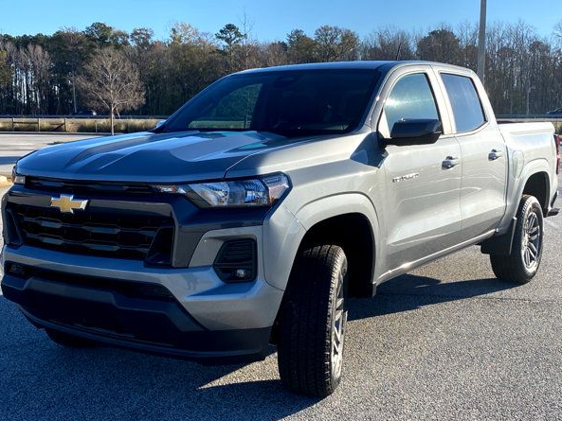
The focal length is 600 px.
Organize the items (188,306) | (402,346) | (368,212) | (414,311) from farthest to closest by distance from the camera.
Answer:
(414,311) → (402,346) → (368,212) → (188,306)

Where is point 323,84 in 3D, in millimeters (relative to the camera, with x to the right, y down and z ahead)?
(314, -929, 4427)

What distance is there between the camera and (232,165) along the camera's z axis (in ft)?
9.69

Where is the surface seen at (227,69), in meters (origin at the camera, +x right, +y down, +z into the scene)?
(-2.30, -6.13, 26.07)

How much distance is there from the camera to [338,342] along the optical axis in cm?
349

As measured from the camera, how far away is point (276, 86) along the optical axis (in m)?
4.65

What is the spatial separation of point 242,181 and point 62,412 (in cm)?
162

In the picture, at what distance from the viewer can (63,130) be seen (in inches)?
1982

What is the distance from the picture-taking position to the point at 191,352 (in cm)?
295

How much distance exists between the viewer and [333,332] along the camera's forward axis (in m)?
3.27

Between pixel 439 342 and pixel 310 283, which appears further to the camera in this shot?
pixel 439 342

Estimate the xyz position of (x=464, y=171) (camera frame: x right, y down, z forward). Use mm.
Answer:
(1409, -298, 4597)

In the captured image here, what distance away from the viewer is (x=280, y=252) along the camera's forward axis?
294 centimetres

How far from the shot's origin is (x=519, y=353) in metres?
4.00

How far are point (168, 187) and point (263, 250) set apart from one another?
550 mm

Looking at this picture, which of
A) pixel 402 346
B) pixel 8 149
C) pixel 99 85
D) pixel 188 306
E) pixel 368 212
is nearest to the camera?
pixel 188 306

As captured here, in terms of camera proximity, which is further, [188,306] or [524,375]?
[524,375]

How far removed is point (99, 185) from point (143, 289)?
1.89 ft

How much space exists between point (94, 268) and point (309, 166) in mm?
1223

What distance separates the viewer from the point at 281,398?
3410 mm

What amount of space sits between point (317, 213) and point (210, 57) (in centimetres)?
5529

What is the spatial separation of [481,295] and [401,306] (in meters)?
0.83
